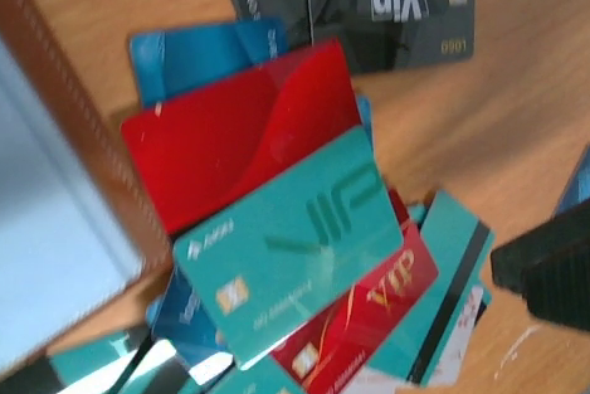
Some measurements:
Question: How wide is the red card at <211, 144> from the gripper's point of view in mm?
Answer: 36

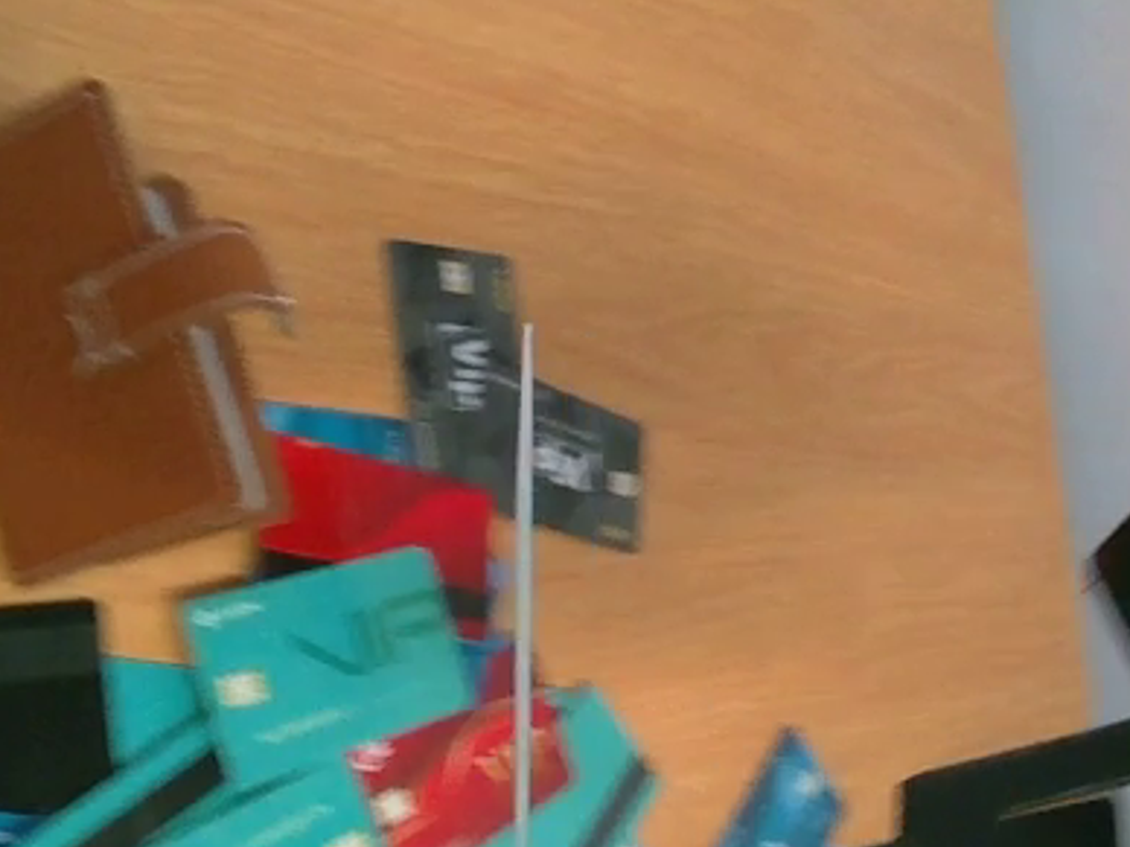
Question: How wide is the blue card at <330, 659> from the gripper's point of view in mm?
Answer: 52

